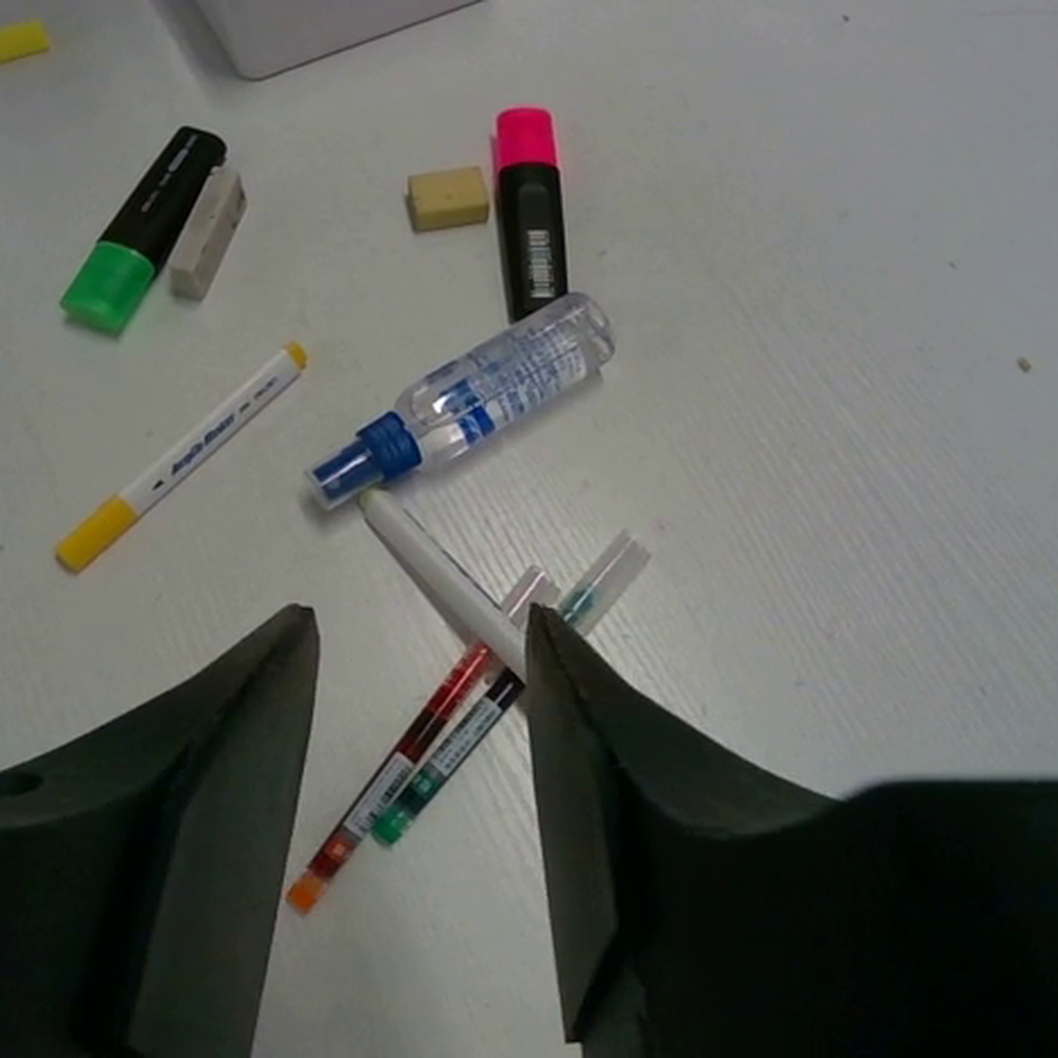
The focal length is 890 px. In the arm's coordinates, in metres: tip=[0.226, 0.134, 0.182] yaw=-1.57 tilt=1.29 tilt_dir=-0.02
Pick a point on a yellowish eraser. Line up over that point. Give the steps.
Yellowish eraser: at (444, 201)
Spot straight below the gripper: (415, 765)
Gap right in the picture ~ 0.007 m
Gap up in the picture ~ 0.236 m
Picture right, in the arm's axes = (cos(yaw), sin(yaw)) = (cos(-1.57), sin(-1.57)) = (0.001, -1.000)
Picture up, in the arm's axes = (-sin(yaw), cos(yaw)) = (1.000, 0.001)
Move = gap right * picture right + gap up * picture up = 0.007 * (0.001, -1.000) + 0.236 * (1.000, 0.001) = (0.236, -0.007) m
Target = tip + move = (0.226, 0.134) + (0.236, -0.007) = (0.462, 0.127) m
Distance to move = sqrt(0.236**2 + (-0.007)**2) = 0.236 m
Lined up to begin with (within 0.02 m)? 0.236 >= 0.02, so no
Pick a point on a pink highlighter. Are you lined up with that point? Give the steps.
Pink highlighter: at (525, 151)
Spot straight below the gripper: (415, 765)
Gap right in the picture ~ 0.042 m
Gap up in the picture ~ 0.260 m
Picture right, in the arm's axes = (cos(yaw), sin(yaw)) = (cos(-1.57), sin(-1.57)) = (0.001, -1.000)
Picture up, in the arm's axes = (-sin(yaw), cos(yaw)) = (1.000, 0.001)
Move = gap right * picture right + gap up * picture up = 0.042 * (0.001, -1.000) + 0.260 * (1.000, 0.001) = (0.260, -0.042) m
Target = tip + move = (0.226, 0.134) + (0.260, -0.042) = (0.486, 0.092) m
Distance to move = sqrt(0.260**2 + (-0.042)**2) = 0.263 m
Lined up (within 0.02 m)? 0.263 >= 0.02, so no
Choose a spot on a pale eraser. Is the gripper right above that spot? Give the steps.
Pale eraser: at (194, 259)
Spot straight below the gripper: (415, 765)
Gap right in the picture ~ -0.094 m
Gap up in the picture ~ 0.196 m
Picture right, in the arm's axes = (cos(yaw), sin(yaw)) = (cos(-1.57), sin(-1.57)) = (0.001, -1.000)
Picture up, in the arm's axes = (-sin(yaw), cos(yaw)) = (1.000, 0.001)
Move = gap right * picture right + gap up * picture up = -0.094 * (0.001, -1.000) + 0.196 * (1.000, 0.001) = (0.196, 0.094) m
Target = tip + move = (0.226, 0.134) + (0.196, 0.094) = (0.422, 0.228) m
Distance to move = sqrt(0.196**2 + 0.094**2) = 0.217 m
Lined up (within 0.02 m)? 0.217 >= 0.02, so no
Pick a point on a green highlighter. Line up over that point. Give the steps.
Green highlighter: at (109, 287)
Spot straight below the gripper: (415, 765)
Gap right in the picture ~ -0.128 m
Gap up in the picture ~ 0.185 m
Picture right, in the arm's axes = (cos(yaw), sin(yaw)) = (cos(-1.57), sin(-1.57)) = (0.001, -1.000)
Picture up, in the arm's axes = (-sin(yaw), cos(yaw)) = (1.000, 0.001)
Move = gap right * picture right + gap up * picture up = -0.128 * (0.001, -1.000) + 0.185 * (1.000, 0.001) = (0.185, 0.128) m
Target = tip + move = (0.226, 0.134) + (0.185, 0.128) = (0.411, 0.262) m
Distance to move = sqrt(0.185**2 + 0.128**2) = 0.225 m
Lined up to begin with (within 0.02 m)? 0.225 >= 0.02, so no
